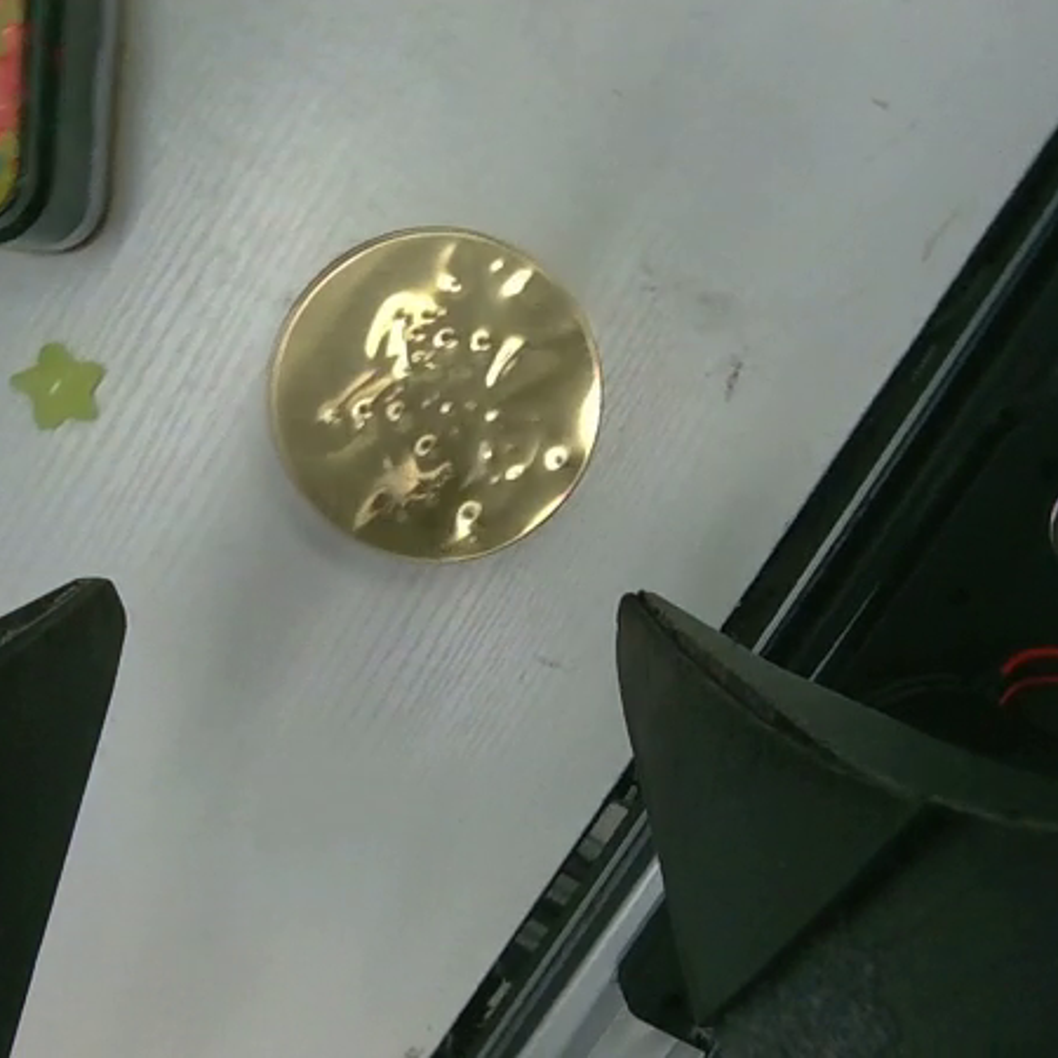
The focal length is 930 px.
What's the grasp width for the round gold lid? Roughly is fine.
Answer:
3 inches
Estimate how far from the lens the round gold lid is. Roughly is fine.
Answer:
9 inches
